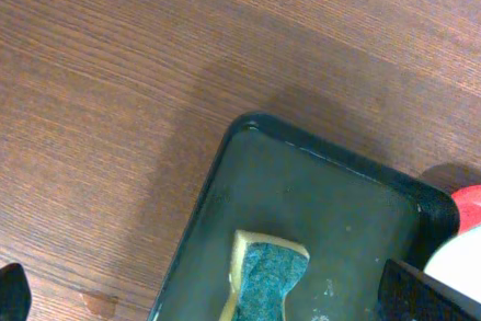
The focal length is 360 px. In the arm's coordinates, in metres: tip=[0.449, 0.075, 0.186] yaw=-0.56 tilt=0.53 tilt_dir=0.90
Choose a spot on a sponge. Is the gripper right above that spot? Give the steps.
Sponge: pixel (270, 259)
Where the gripper would land: (190, 213)
Offset right in the image ~ 0.058 m
Offset up in the image ~ -0.031 m
Image right, in the arm's axes = (cos(yaw), sin(yaw)) = (cos(-0.56), sin(-0.56)) = (0.847, -0.531)
Image up, in the arm's axes = (-sin(yaw), cos(yaw)) = (0.531, 0.847)
Move = offset right * image right + offset up * image up = 0.058 * (0.847, -0.531) + (-0.031) * (0.531, 0.847) = (0.033, -0.057) m
Goal = tip + move = (0.449, 0.075) + (0.033, -0.057) = (0.482, 0.018) m
Length of the move = sqrt(0.033**2 + (-0.057)**2) = 0.066 m
Lined up (within 0.02 m)? 0.066 >= 0.02, so no
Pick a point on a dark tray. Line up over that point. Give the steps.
Dark tray: pixel (291, 188)
Where the gripper would land: (190, 213)
Offset right in the image ~ 0.083 m
Offset up in the image ~ 0.020 m
Image right, in the arm's axes = (cos(yaw), sin(yaw)) = (cos(-0.56), sin(-0.56)) = (0.847, -0.531)
Image up, in the arm's axes = (-sin(yaw), cos(yaw)) = (0.531, 0.847)
Move = offset right * image right + offset up * image up = 0.083 * (0.847, -0.531) + 0.020 * (0.531, 0.847) = (0.081, -0.027) m
Goal = tip + move = (0.449, 0.075) + (0.081, -0.027) = (0.530, 0.048) m
Length of the move = sqrt(0.081**2 + (-0.027)**2) = 0.085 m
Lined up already (within 0.02 m)? 0.085 >= 0.02, so no
